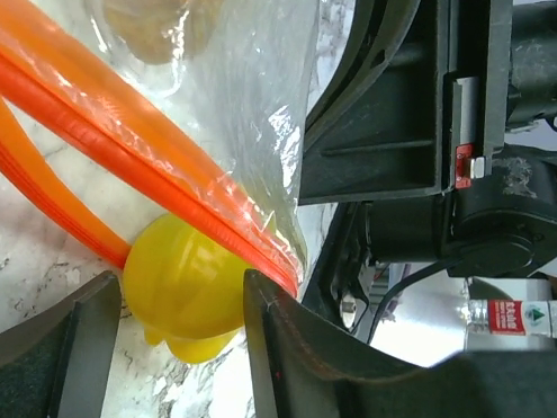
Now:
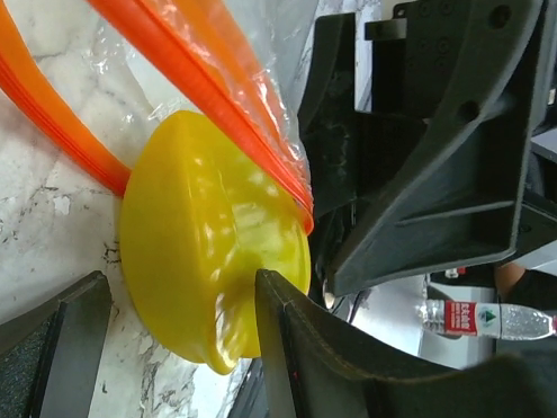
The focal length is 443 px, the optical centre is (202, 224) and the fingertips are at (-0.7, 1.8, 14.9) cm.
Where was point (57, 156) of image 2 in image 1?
[65, 238]
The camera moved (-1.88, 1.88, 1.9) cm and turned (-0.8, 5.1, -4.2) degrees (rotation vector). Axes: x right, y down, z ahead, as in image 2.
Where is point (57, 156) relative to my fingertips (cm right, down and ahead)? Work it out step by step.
In image 1: (65, 238)
Lens distortion: small
Corrected for the turn = (65, 238) rotated by (0.8, -5.1, 4.2) degrees = (20, 220)
Shift in y = 220 - 156 = 64 px
Pixels from centre = 220 - 224 = -4 px
Depth = (focal length · move down - pixels from centre · move ahead) / shift = (443 · 1.88 - (-4) · 1.9) / 64 = (832.84 - (-7.6)) / 64 = 840.44 / 64 = 13.1 cm
Right of the camera = (x - centre x) · depth / focal length = (57 - 202) · 13.1 / 443 = -4.3 cm
Down from the camera = (y - centre y) · depth / focal length = (156 - 224) · 13.1 / 443 = -2.0 cm
From the fingertips = (right, down, depth) - fingertips = (-4.3, -2.0, 13.1) - (-0.7, 1.8, 14.9) = (-3.6, -3.8, -1.8) cm
Between the fingers? no
